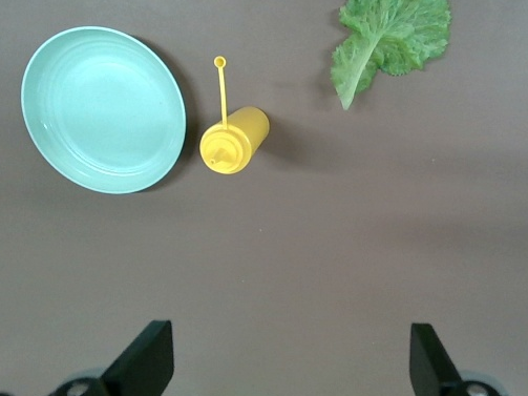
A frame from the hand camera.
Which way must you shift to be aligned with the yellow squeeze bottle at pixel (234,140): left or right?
left
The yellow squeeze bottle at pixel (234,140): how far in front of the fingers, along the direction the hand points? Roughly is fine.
roughly 0.21 m
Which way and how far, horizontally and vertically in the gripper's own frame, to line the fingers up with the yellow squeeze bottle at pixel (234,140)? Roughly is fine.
left 0.07 m, up 0.08 m
